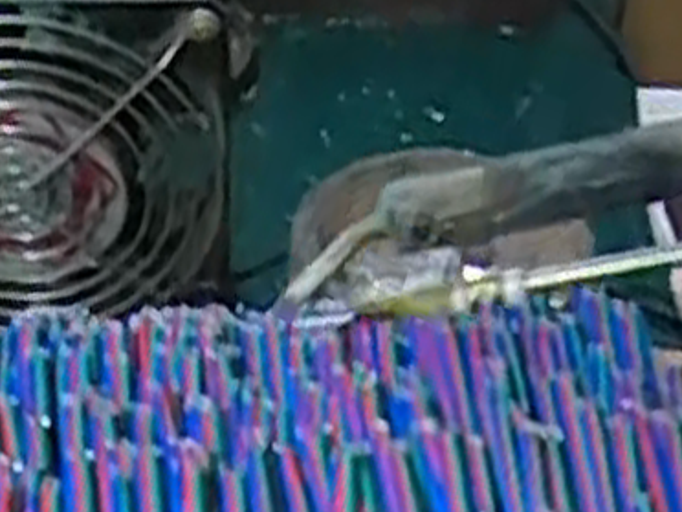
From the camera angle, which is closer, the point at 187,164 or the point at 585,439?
the point at 585,439

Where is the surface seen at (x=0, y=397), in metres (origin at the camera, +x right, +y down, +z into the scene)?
(-0.068, 0.028, 0.287)

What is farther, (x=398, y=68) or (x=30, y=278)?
(x=398, y=68)

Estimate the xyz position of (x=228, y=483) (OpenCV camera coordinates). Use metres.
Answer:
(-0.022, 0.044, 0.280)

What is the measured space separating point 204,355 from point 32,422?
37 millimetres

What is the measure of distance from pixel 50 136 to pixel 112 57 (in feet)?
0.10

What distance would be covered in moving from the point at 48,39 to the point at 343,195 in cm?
12.2

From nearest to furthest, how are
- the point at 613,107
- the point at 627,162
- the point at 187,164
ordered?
the point at 627,162, the point at 187,164, the point at 613,107

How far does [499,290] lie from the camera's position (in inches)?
10.13

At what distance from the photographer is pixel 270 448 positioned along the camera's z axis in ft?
0.93

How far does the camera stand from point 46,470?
27.9 centimetres

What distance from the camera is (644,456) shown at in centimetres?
28.6

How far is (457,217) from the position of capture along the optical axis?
0.820 ft

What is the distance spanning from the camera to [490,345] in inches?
11.64

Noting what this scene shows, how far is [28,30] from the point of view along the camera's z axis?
14.86 inches

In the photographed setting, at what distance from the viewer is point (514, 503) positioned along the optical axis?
28.0 cm

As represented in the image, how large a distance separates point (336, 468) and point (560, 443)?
4.5 centimetres

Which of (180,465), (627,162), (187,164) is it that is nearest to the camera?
(627,162)

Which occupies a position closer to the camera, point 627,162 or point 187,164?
point 627,162

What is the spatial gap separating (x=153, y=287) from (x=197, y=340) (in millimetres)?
124

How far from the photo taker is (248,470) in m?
0.28

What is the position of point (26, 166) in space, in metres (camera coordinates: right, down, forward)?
(-0.086, -0.024, 0.393)
